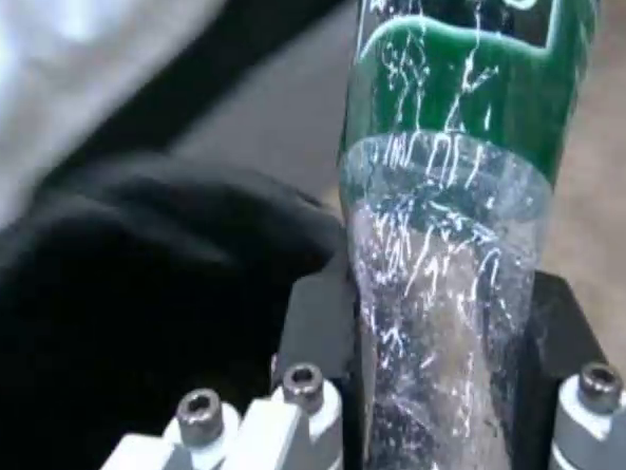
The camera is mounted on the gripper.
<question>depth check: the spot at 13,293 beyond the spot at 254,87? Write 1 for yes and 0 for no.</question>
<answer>0</answer>
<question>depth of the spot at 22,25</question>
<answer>roughly 49 cm</answer>
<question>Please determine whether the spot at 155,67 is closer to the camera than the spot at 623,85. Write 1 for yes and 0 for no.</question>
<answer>1</answer>
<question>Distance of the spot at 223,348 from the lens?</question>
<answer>roughly 31 cm</answer>
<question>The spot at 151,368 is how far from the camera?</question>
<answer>roughly 31 cm</answer>
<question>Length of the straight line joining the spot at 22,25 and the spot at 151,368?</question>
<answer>roughly 31 cm</answer>
